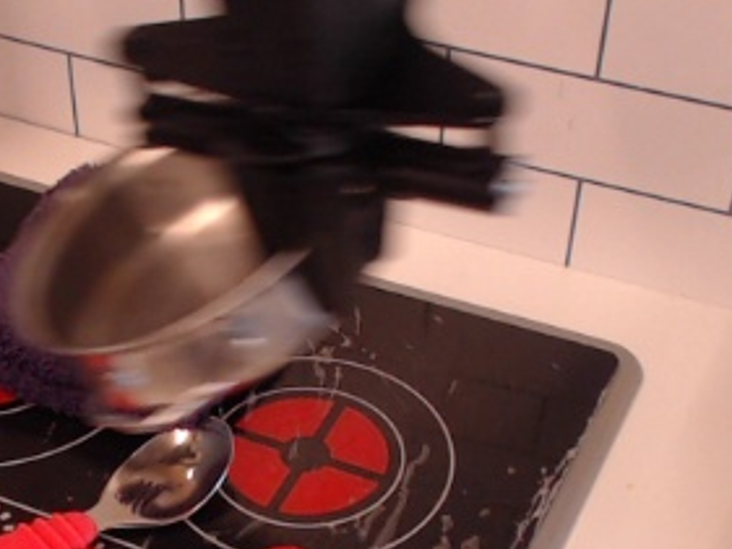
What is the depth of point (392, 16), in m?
0.382
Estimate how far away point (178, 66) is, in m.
0.387
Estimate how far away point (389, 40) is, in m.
0.380
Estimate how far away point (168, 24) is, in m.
0.399
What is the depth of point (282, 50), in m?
0.361
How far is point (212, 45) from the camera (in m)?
0.390
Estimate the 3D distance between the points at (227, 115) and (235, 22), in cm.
4.1
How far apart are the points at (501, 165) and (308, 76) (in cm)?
5.0
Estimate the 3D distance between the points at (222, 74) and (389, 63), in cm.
4.0
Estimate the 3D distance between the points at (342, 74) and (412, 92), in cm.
1.7
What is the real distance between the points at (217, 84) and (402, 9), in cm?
4.9
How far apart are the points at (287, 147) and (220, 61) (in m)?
0.027
